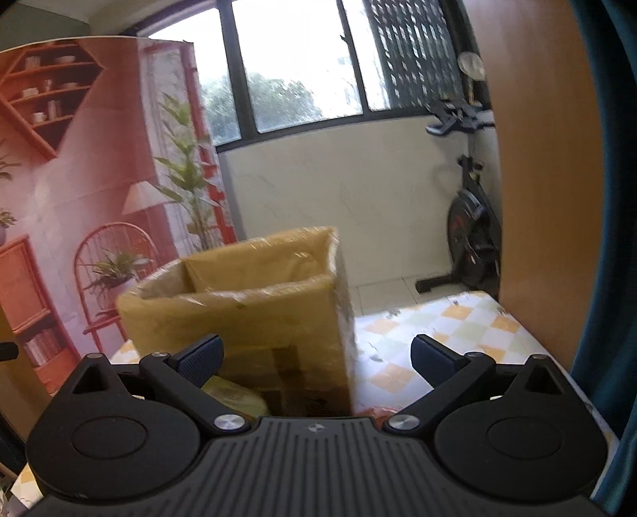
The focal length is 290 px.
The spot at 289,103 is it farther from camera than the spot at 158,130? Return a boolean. True
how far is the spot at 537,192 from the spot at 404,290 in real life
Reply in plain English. The distance separating the spot at 404,290 and the spot at 537,192 is roughly 137.8 centimeters.
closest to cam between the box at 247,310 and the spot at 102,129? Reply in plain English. Between the spot at 102,129 and the box at 247,310, the nearer to the camera turns out to be the box at 247,310.
